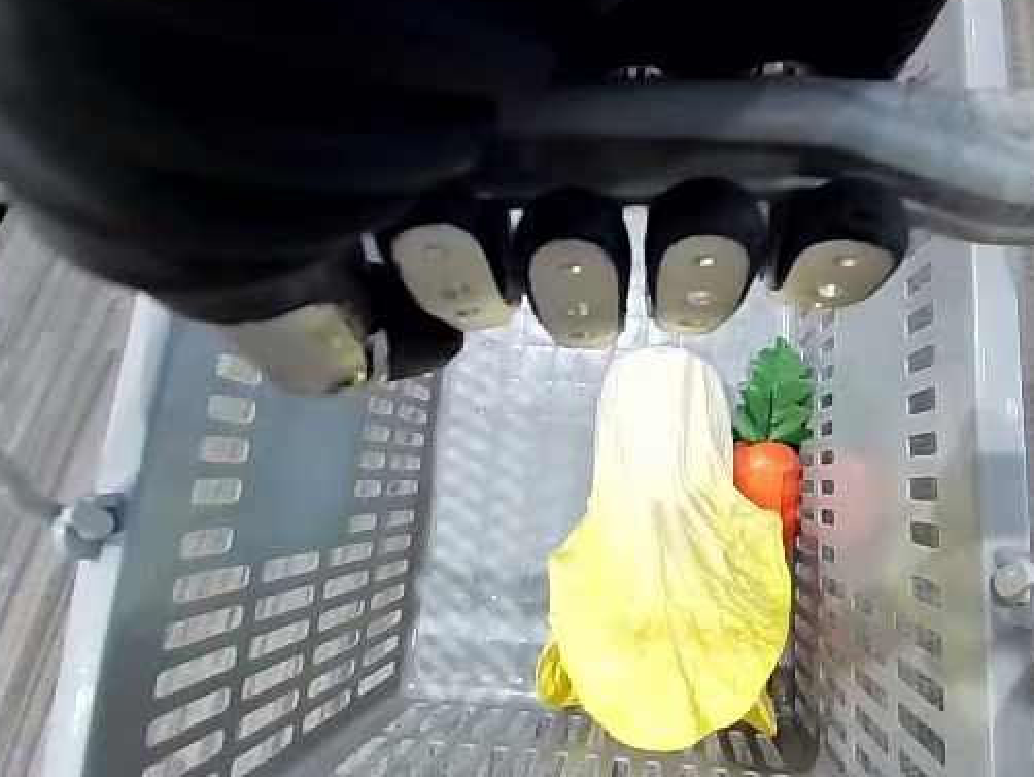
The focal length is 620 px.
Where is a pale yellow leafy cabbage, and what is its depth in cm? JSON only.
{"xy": [664, 586], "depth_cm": 27.9}
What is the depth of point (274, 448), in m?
0.251
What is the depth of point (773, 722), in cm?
28.7
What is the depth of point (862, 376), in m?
0.265
